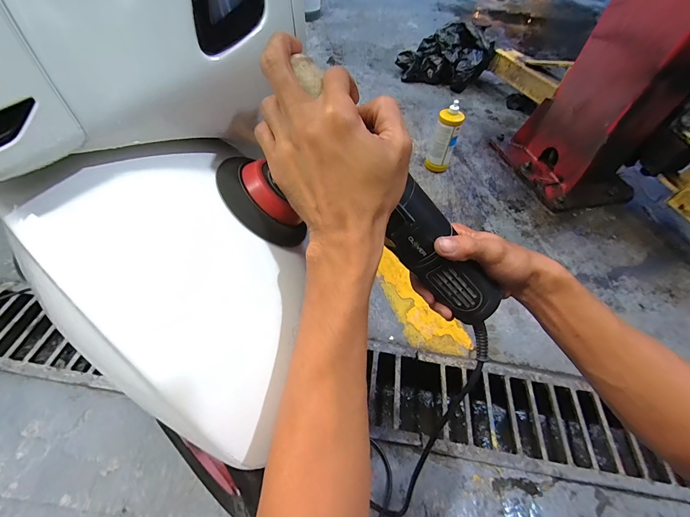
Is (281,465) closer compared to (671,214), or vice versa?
(281,465)

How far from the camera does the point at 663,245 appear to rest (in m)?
1.045

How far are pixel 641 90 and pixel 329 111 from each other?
1.073 meters

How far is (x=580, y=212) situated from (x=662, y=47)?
1.574ft

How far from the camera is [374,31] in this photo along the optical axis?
208.5 centimetres

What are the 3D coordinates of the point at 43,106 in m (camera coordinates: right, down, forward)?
(-0.188, -0.095, 0.194)

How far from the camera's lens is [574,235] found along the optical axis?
1.024m

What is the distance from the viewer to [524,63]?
139.4 centimetres

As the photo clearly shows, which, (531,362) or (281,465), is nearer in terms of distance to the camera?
(281,465)

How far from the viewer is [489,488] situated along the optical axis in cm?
59.2

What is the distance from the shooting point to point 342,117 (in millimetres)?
202

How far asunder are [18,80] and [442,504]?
0.769m

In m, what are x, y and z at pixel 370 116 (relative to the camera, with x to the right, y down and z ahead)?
(0.019, -0.105, 0.230)

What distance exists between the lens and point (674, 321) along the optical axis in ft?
2.813

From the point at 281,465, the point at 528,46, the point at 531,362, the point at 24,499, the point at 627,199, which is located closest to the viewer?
the point at 281,465

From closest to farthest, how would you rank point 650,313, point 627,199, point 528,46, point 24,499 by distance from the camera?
point 24,499
point 650,313
point 627,199
point 528,46

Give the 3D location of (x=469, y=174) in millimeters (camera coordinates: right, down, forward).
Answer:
(468, -318, 1170)

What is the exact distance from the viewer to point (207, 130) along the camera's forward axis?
27.3 centimetres

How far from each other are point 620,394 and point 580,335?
6.9 centimetres

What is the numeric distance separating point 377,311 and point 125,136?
2.180 feet

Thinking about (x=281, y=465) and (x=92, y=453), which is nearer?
(x=281, y=465)

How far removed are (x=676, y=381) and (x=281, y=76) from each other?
0.437 meters

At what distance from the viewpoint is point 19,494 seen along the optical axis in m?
0.553
